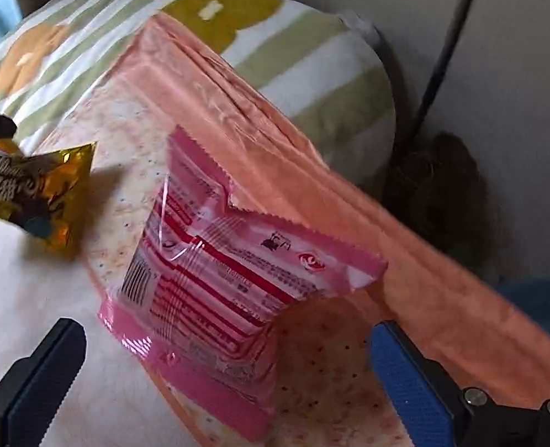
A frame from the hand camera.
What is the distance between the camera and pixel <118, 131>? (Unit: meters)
0.248
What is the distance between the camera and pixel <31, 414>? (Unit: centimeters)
5.8
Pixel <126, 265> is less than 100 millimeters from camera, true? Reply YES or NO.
NO.
